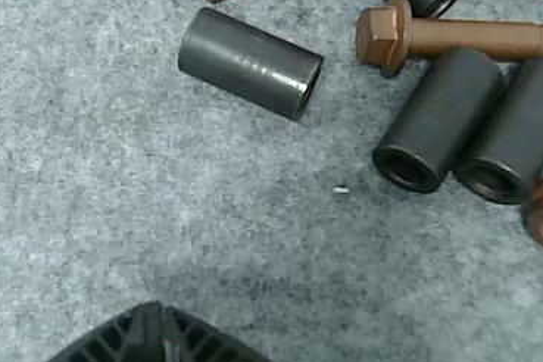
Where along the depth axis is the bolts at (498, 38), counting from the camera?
It's about 17.0 cm away.

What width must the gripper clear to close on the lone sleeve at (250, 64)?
Somewhere near 1.7 cm.

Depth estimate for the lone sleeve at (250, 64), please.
Maybe 16.4 cm.

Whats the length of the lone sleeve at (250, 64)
About 3.5 cm.

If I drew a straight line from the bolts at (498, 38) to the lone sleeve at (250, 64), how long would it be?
Looks like 6.4 cm.

